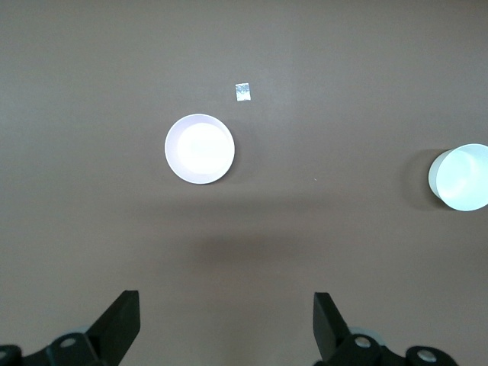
Robot, how far are your fingertips from the pink bowl near (x=200, y=149) (mm)? Just the number.
=> 410
